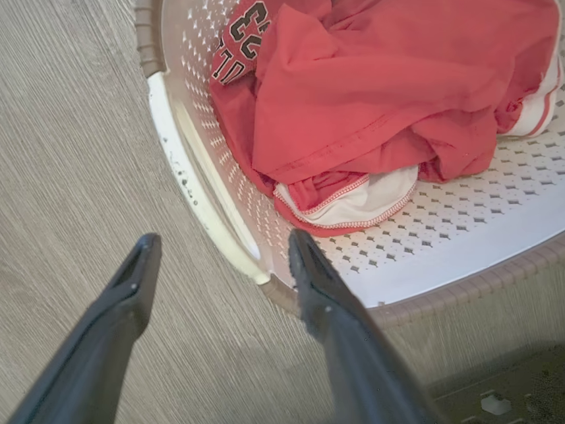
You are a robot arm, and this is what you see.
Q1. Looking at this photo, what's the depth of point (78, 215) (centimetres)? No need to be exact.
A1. 30cm

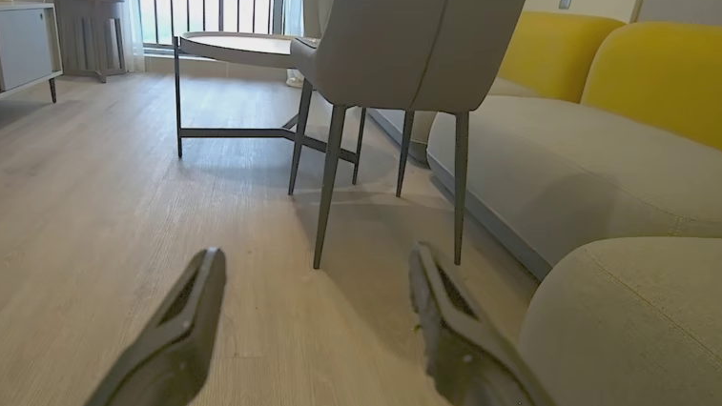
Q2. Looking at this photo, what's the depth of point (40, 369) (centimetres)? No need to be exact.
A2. 76cm

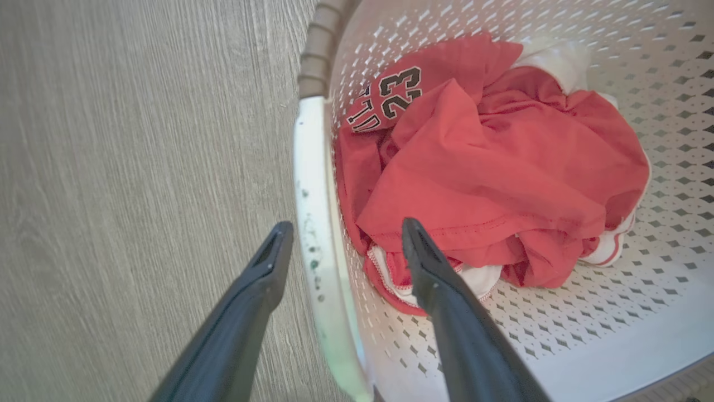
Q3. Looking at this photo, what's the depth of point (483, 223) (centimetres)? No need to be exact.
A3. 18cm

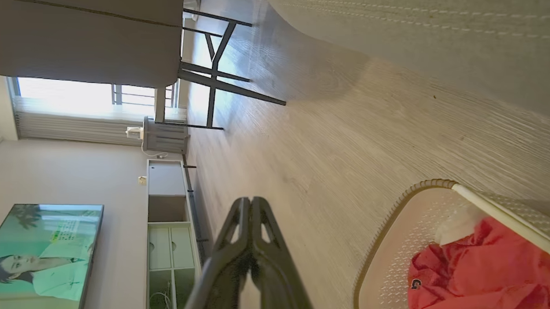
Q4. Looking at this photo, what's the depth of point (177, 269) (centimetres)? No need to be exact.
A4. 176cm

